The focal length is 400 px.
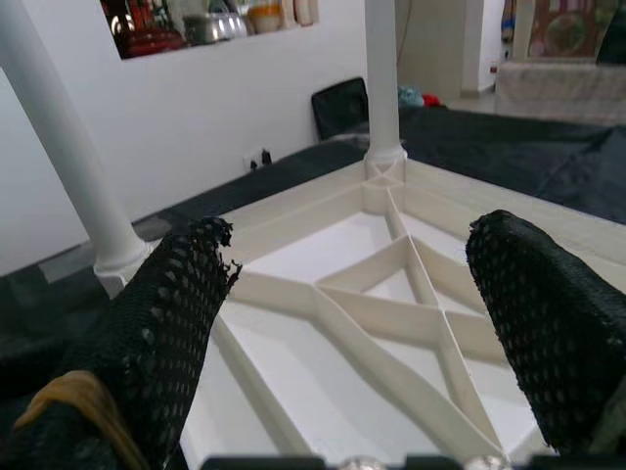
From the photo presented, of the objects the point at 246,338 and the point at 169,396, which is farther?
the point at 246,338

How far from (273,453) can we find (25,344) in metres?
0.259

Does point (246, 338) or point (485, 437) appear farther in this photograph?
point (246, 338)

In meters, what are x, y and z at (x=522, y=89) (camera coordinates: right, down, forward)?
(0.512, -0.345, 0.960)

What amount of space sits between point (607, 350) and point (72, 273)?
47.6 cm

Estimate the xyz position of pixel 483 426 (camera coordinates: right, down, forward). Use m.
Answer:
(0.079, 0.090, 0.181)

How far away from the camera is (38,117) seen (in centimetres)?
31.0

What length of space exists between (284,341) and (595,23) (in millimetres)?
1021

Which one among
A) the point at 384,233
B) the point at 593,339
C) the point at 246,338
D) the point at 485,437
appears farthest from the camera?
the point at 384,233

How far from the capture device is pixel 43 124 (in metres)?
0.313

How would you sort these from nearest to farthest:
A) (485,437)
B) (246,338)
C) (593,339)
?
(593,339), (485,437), (246,338)

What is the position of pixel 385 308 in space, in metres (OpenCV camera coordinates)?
(0.048, 0.051, 0.259)

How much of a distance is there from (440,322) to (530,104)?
925 millimetres

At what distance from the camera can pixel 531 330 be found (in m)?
0.074

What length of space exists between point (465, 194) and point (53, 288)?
0.427 metres

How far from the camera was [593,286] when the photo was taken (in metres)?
0.066

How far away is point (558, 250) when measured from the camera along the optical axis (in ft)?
0.252

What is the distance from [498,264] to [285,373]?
188mm

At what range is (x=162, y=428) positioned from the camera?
6.4 cm

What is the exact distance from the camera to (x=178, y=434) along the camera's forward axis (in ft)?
0.228

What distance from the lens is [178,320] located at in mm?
71

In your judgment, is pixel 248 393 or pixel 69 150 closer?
pixel 248 393

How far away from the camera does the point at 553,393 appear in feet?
0.228
